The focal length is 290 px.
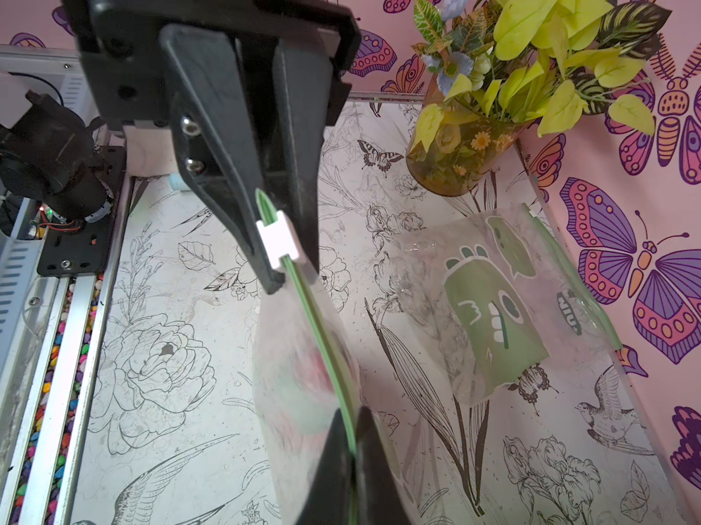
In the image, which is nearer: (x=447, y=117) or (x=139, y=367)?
(x=139, y=367)

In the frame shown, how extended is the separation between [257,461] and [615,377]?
1.719 feet

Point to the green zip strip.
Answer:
(325, 346)

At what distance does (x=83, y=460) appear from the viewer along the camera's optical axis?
31.4 centimetres

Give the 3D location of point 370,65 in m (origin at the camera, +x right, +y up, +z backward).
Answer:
(0.044, 0.398, -0.632)

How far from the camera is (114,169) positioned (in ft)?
1.45

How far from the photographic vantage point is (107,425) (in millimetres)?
328

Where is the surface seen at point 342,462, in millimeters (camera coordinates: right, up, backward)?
(-2, -45, -72)

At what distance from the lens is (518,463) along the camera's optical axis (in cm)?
38.1

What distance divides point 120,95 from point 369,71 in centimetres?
64.1

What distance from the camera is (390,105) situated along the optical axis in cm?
61.4

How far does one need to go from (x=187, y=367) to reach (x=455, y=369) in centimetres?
35.1

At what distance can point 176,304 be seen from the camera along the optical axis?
0.39 metres

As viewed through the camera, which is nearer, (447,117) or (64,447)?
(64,447)

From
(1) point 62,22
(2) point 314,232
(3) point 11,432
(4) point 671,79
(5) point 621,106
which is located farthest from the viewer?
(1) point 62,22

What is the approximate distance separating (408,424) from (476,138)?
1.243 feet

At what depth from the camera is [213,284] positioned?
0.41 m

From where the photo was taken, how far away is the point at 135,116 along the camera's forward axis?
0.12 meters
